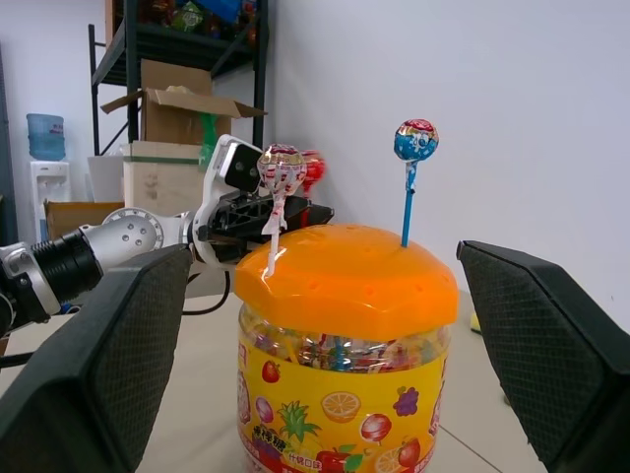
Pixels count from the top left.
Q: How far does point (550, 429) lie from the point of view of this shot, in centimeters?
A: Roughly 6.7 cm from the viewpoint.
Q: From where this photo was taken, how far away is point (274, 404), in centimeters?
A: Looks like 21.6 cm.
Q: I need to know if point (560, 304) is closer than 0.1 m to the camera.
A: Yep
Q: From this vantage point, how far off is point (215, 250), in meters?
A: Looks like 0.323 m.
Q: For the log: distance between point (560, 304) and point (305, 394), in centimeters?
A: The distance is about 16.4 cm.
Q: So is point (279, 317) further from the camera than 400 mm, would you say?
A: Nope
